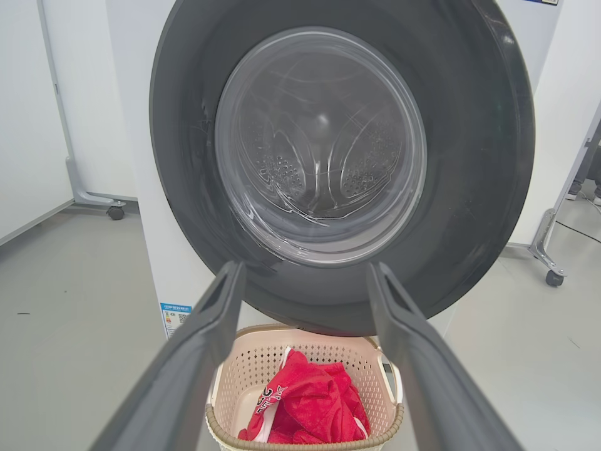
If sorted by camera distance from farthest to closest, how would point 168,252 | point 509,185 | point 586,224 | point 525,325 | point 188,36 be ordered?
point 586,224, point 525,325, point 168,252, point 188,36, point 509,185

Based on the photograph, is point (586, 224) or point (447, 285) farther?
point (586, 224)

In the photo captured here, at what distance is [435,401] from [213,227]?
434 millimetres

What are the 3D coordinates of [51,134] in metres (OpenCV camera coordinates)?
(-0.800, -0.291, 1.005)

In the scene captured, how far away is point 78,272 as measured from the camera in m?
0.79

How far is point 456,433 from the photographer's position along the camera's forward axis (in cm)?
4.7

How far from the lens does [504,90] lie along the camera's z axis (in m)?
0.24

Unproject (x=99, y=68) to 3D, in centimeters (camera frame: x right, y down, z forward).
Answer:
(-61.5, -48.2, 96.4)

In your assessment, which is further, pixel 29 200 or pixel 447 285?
pixel 29 200

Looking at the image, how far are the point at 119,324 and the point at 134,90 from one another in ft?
1.57

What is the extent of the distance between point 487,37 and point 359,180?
241 mm

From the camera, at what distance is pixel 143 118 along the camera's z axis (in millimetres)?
419

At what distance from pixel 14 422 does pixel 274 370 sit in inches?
15.52

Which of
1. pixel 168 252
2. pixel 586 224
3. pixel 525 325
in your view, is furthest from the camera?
pixel 586 224

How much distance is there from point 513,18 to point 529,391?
71.0 centimetres

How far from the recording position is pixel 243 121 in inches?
17.06

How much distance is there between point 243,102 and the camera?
1.373 feet

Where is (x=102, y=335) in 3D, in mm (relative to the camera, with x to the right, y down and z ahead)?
(-392, 219, 609)

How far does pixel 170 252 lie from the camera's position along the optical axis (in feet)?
1.69

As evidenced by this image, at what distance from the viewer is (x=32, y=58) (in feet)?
2.94

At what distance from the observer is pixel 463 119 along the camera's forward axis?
0.27 m

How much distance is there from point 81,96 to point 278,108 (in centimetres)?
91.8

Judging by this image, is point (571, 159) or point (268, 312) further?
point (571, 159)
